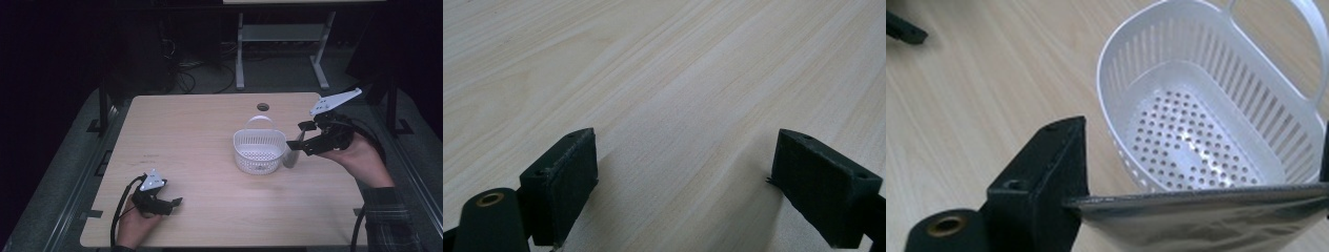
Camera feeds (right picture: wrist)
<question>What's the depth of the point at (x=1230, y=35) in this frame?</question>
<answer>10.8in.</answer>
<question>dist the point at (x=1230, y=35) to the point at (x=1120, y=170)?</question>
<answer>5.5in.</answer>
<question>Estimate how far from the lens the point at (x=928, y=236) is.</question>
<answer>2.7in.</answer>
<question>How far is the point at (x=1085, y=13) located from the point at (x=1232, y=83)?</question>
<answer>7.2in.</answer>
